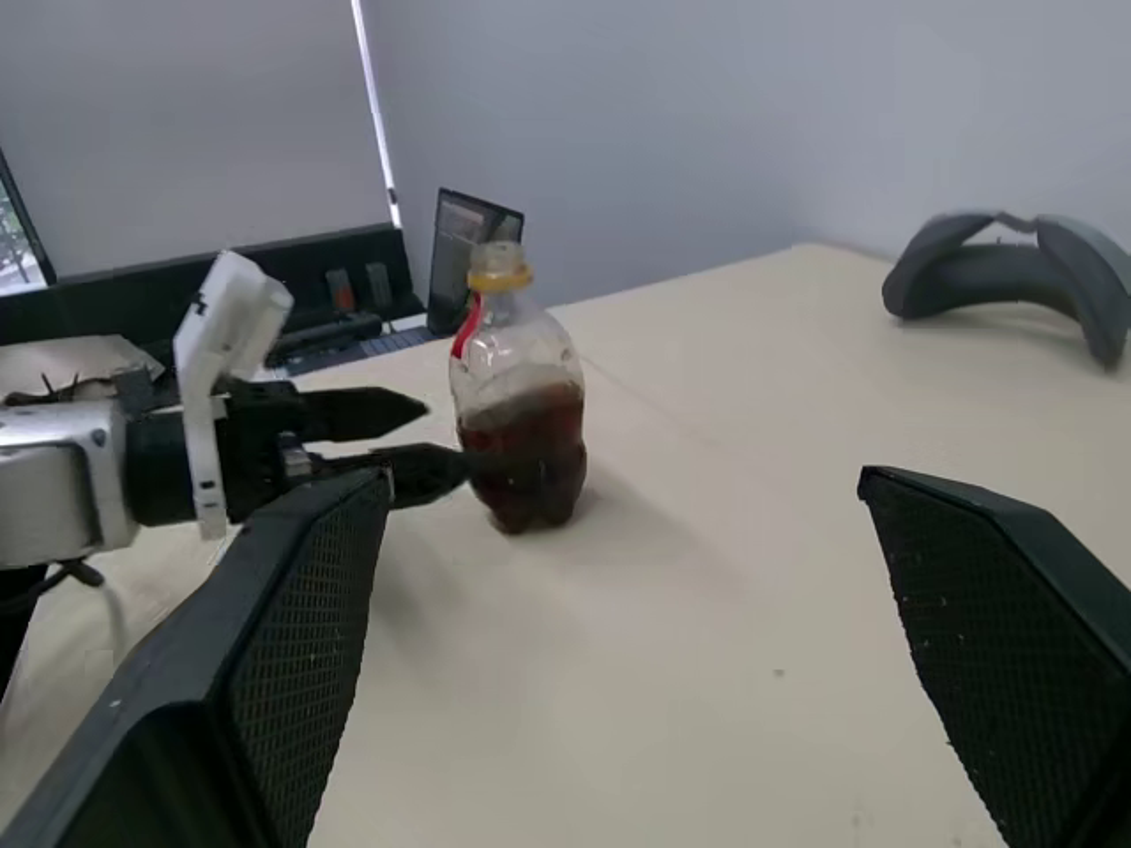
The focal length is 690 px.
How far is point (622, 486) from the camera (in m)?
0.405
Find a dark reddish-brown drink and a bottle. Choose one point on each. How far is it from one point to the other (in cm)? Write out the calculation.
Dark reddish-brown drink: at (523, 442), depth ≈ 34.8 cm
Bottle: at (516, 366), depth ≈ 33.6 cm
Gap in the image plane ≈ 3.7 cm
Depth gap = 34.8 - 33.6 = 1.2 cm
Total distance = √(gap in the image plane² + depth gap²) = √(3.7² + 1.2²) = 3.9 cm
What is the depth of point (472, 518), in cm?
39.1
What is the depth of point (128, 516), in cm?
26.7
